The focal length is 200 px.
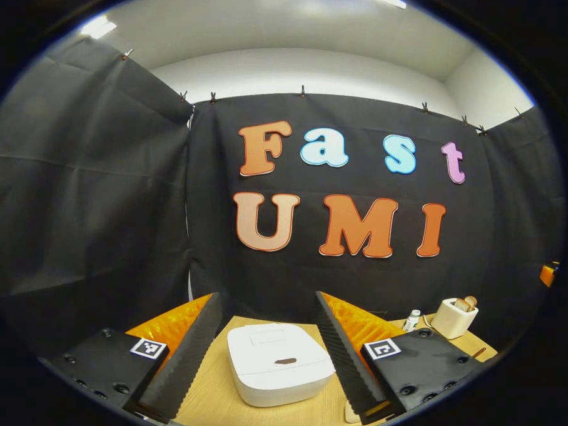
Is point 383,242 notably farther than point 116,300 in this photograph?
Yes

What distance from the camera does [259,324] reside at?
2.499ft

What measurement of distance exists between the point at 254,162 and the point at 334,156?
397 millimetres

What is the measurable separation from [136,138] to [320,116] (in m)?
0.921

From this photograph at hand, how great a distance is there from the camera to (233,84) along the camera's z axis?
1014mm

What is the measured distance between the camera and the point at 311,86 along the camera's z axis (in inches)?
39.87

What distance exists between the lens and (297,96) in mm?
979

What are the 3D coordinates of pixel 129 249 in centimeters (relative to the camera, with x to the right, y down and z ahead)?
(-58.4, 16.2, 58.5)

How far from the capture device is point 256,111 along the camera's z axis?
982mm

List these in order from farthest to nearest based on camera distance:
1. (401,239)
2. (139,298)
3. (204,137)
(204,137), (401,239), (139,298)

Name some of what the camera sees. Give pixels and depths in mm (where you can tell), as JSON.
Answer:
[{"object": "small bottle", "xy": [412, 320], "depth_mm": 503}, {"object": "closed white boxy rice cooker", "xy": [278, 362]}, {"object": "white toaster-like holder", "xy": [454, 316]}]

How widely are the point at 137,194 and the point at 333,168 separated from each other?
878 millimetres

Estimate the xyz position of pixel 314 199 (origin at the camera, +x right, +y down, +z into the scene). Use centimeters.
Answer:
(14.0, -7.1, 91.0)

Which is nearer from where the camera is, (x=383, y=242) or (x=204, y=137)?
(x=383, y=242)

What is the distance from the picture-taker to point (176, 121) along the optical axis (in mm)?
903

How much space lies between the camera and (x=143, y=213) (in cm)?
67.3

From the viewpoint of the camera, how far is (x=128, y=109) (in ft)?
1.775

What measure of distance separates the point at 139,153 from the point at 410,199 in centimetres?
126.9
